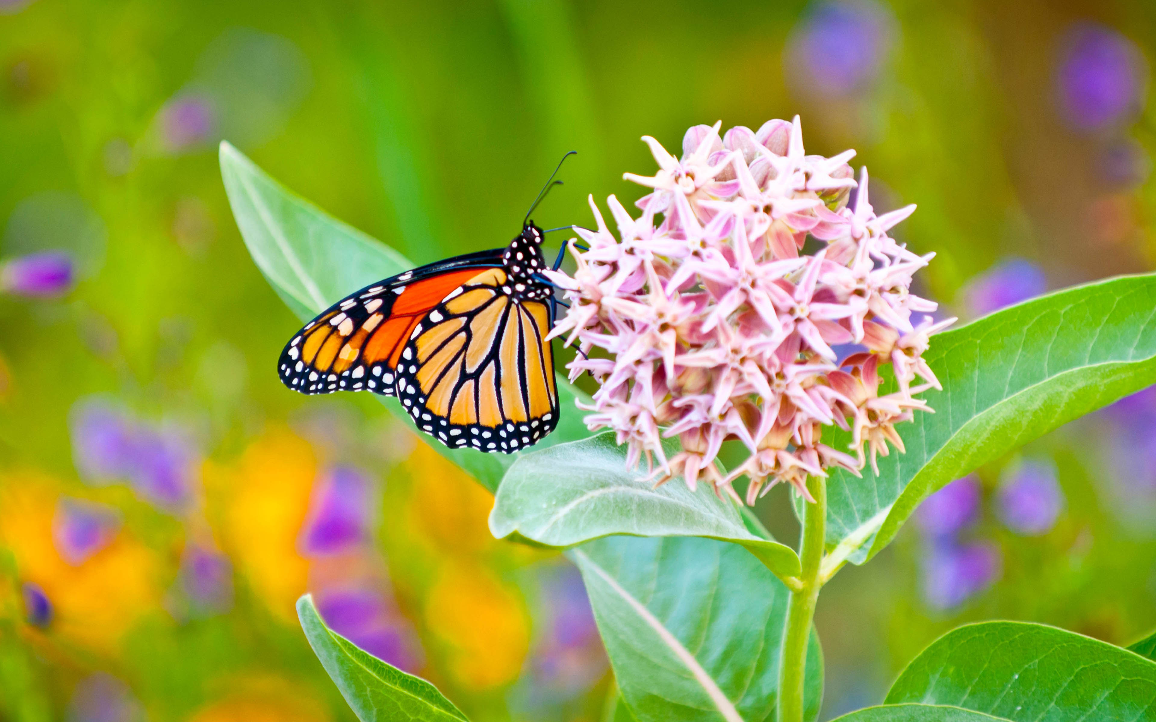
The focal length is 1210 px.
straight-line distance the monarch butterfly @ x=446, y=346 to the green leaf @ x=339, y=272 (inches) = 1.6
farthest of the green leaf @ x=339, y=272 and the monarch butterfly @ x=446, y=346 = monarch butterfly
